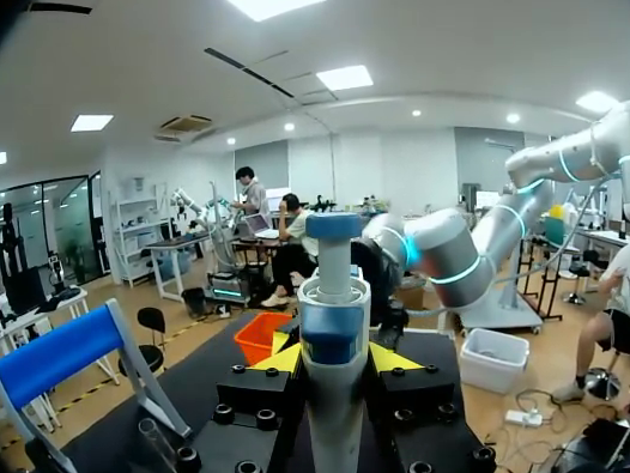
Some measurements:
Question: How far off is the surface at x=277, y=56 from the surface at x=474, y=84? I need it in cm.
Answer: 250.0

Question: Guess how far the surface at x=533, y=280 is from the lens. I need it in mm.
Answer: 2506

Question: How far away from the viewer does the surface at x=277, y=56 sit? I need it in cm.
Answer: 209.6

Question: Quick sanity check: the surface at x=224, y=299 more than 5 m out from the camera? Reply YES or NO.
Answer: NO

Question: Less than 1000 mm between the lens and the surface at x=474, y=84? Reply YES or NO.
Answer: NO

